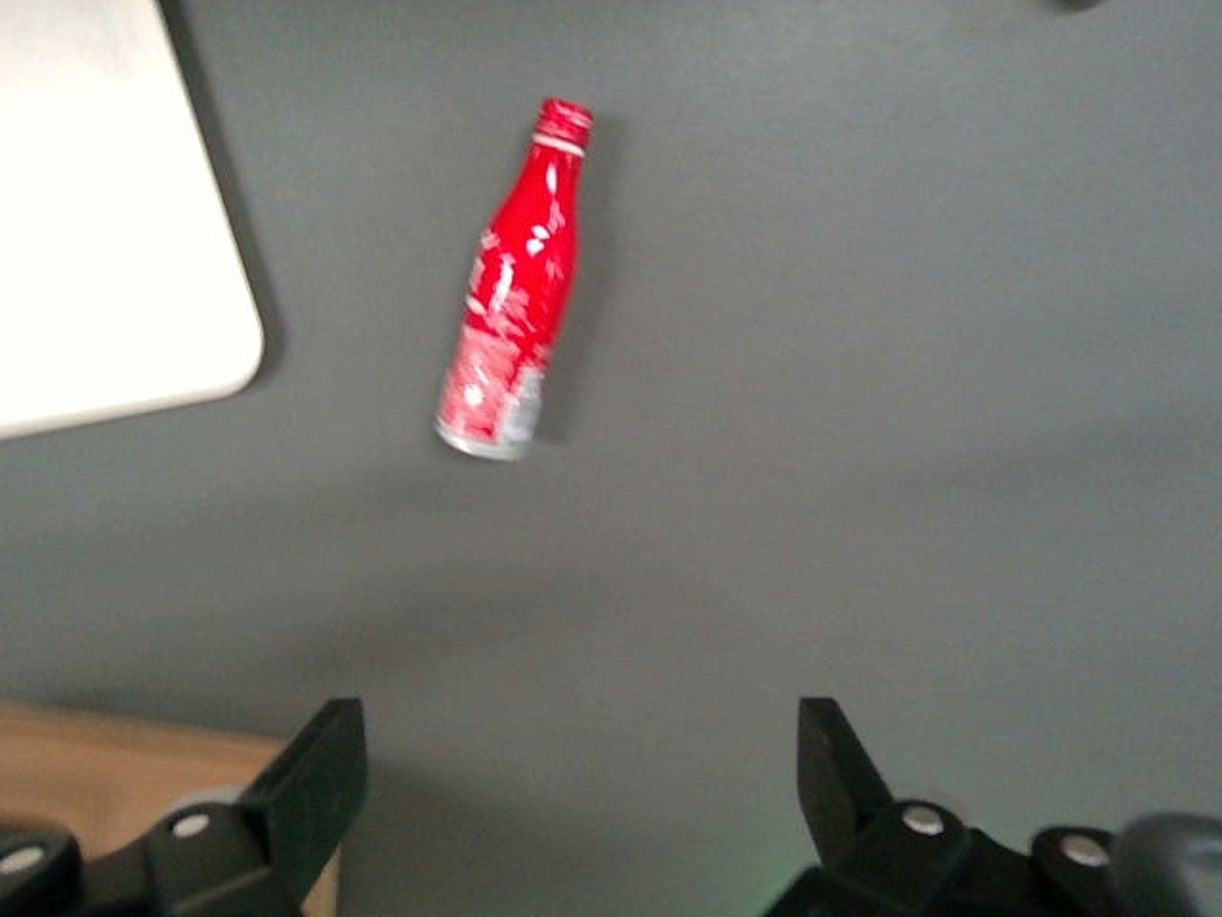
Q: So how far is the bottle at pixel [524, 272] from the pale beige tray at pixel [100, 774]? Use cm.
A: 40.9 cm
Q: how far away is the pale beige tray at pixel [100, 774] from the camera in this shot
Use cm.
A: 45.4 cm
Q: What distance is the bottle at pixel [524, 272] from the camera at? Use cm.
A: 37.6 cm
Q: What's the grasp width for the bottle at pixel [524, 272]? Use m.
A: 0.049 m
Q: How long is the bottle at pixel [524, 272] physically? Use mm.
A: 186 mm
